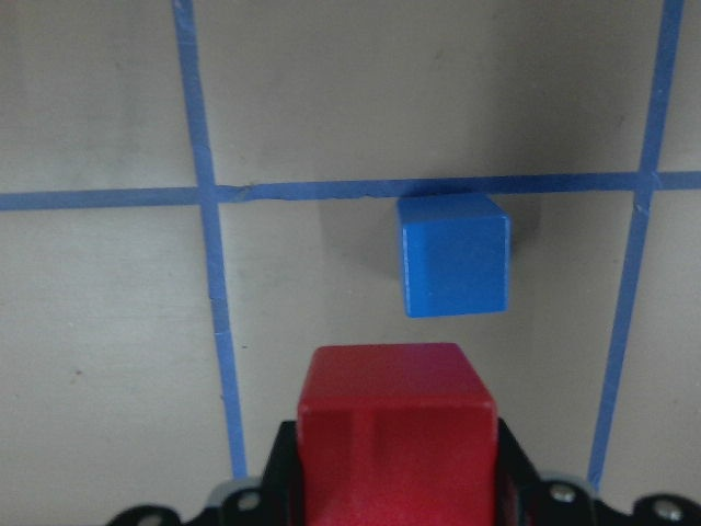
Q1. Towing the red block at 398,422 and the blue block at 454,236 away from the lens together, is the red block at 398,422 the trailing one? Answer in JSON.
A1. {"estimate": "yes"}

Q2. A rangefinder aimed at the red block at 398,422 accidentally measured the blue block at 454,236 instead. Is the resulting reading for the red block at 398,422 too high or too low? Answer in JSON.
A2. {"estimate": "too high"}

